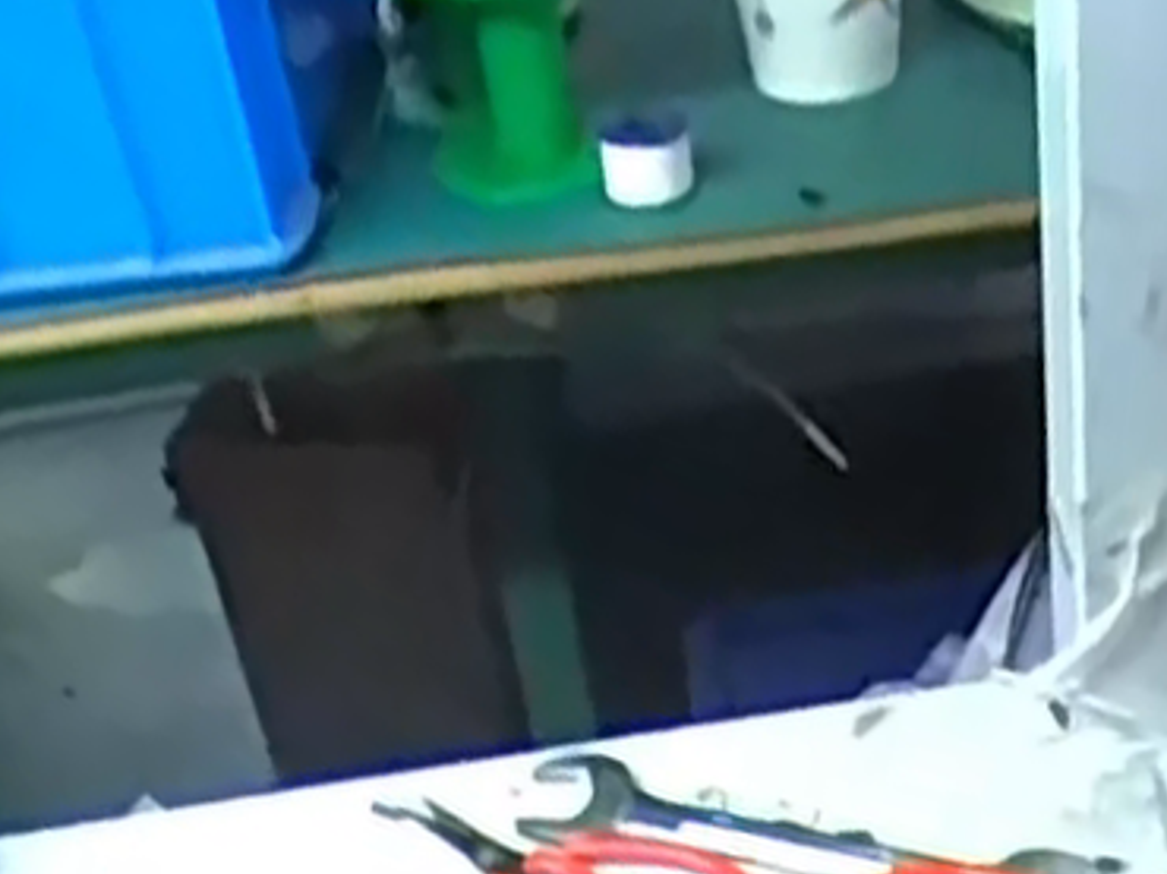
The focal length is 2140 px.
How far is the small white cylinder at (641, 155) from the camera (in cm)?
67.3
